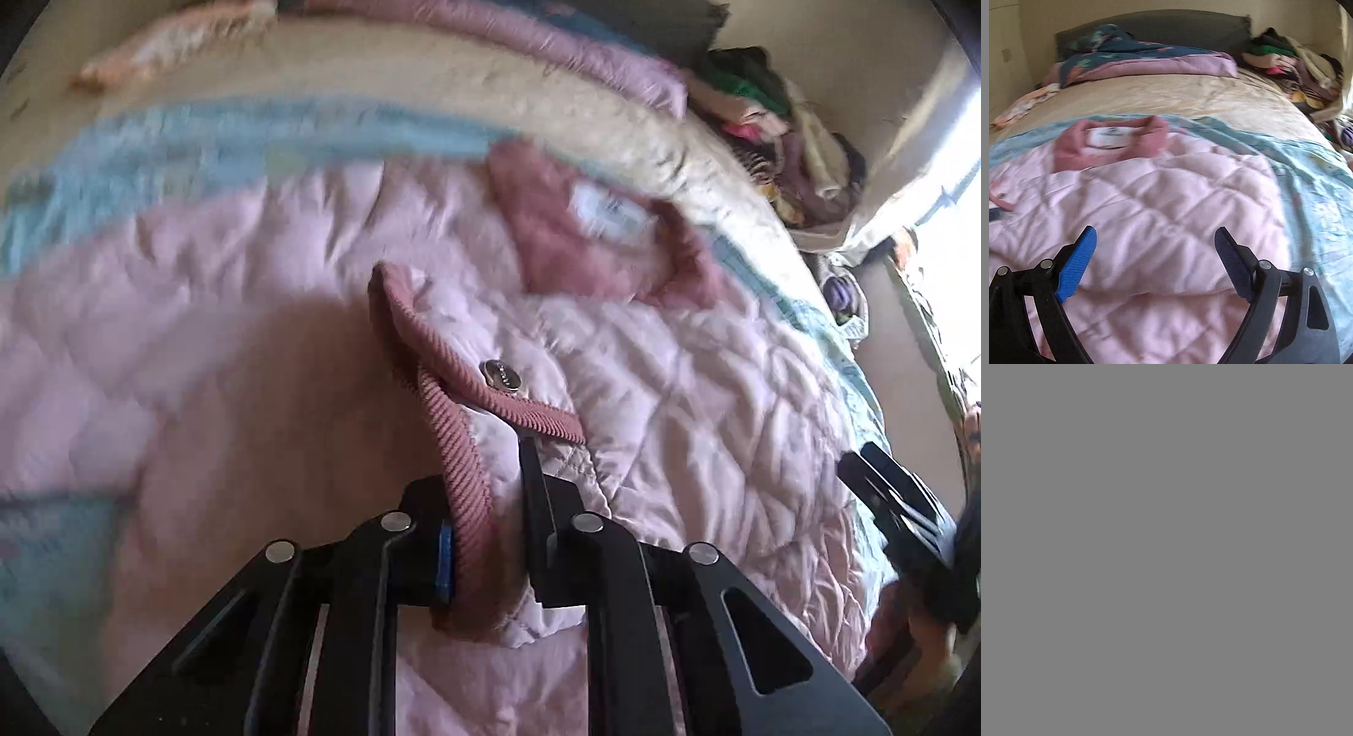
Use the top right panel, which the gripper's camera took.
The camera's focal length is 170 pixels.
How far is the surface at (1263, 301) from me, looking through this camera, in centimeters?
4.7 cm

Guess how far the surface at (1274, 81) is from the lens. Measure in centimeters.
101.1 cm

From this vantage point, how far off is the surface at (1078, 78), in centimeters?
87.1 cm

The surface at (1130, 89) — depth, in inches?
26.0 in

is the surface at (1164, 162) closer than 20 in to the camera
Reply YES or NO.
YES

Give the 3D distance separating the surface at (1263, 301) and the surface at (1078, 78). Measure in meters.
1.285 m

